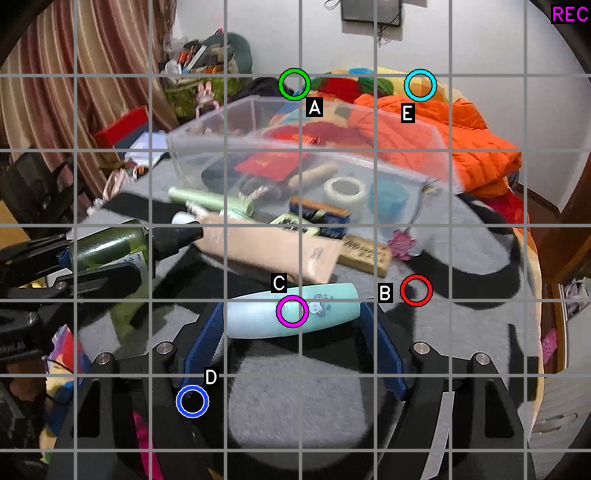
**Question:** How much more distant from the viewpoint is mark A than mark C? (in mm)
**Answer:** The additional distance from the camera to mark A, beyond mark C, is 1377 mm.

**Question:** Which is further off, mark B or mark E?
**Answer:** Comparing how far mark B and mark E are from the camera, the farther is mark E.

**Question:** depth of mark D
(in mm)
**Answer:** The camera's distance to mark D comes out to 100 mm.

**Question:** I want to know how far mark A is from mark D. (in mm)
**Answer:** Straight-line distance, mark A to mark D: 1947 mm.

